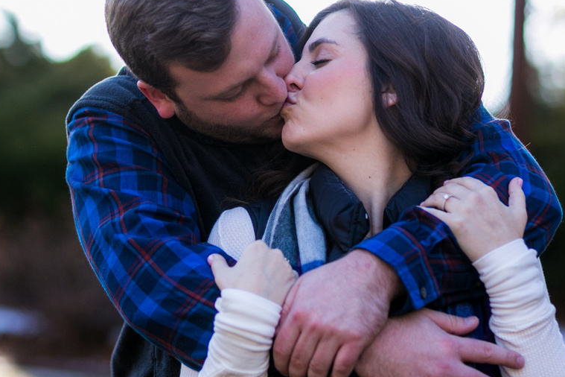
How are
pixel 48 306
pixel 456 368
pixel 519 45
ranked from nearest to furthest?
pixel 456 368 → pixel 519 45 → pixel 48 306

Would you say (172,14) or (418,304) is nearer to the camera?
(418,304)

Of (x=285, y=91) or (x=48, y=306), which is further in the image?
(x=48, y=306)

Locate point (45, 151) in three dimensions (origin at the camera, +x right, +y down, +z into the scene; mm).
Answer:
(-2953, -460, 9540)

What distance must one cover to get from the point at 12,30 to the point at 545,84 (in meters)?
10.6

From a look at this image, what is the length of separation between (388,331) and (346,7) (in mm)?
1055

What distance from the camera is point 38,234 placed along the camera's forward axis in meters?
9.08

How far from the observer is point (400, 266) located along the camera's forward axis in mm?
1746

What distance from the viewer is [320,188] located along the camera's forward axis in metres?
2.09

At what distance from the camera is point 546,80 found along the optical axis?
50.7ft

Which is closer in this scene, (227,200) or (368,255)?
(368,255)

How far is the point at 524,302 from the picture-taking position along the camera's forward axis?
5.67 ft

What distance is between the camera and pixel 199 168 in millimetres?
2275

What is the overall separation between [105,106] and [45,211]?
7596mm

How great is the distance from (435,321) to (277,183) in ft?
2.21

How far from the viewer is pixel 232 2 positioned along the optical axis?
2.28m

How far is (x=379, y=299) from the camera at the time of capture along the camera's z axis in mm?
1731

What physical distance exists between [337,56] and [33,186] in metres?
7.91

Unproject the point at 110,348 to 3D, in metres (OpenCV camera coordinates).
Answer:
(-1.93, 1.79, 8.52)

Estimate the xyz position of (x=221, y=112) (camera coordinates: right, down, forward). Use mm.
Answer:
(-188, -235, 2330)

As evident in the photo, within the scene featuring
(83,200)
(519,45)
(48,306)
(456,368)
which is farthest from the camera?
(48,306)

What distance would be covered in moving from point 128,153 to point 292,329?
2.35ft

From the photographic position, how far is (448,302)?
72.9 inches
